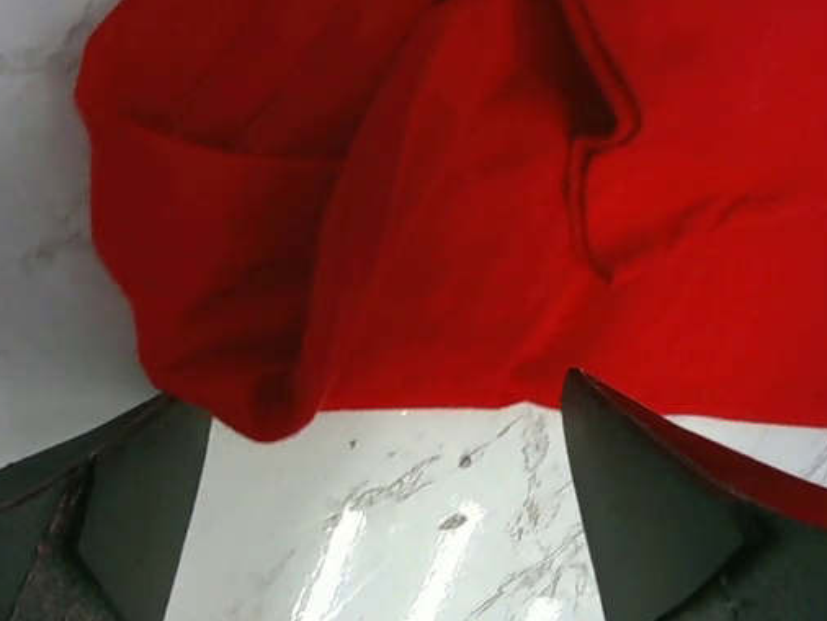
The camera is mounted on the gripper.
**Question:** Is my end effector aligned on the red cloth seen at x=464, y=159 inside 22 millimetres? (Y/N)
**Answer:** N

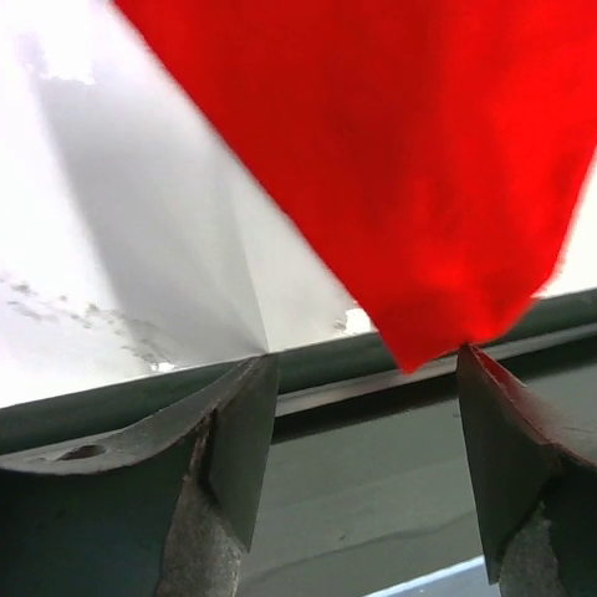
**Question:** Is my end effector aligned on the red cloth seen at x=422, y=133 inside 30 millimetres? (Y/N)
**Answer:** N

